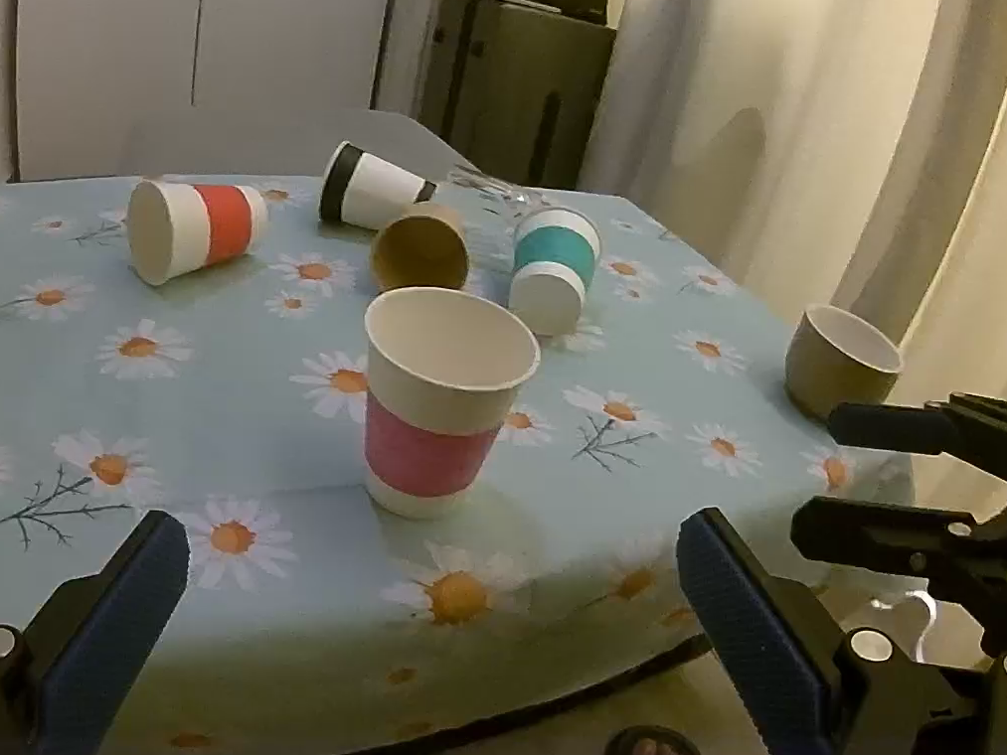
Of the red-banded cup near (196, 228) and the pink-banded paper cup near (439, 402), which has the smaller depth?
Looks like the pink-banded paper cup.

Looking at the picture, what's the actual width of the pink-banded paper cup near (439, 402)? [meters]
0.061 m wide.

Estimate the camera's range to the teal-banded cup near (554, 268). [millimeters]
I'd estimate 423 mm.

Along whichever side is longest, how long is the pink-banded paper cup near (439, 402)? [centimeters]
About 9.8 cm.

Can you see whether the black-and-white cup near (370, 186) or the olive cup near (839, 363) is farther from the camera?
The black-and-white cup is farther.

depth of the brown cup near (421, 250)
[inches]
Roughly 17.4 in from the viewpoint.

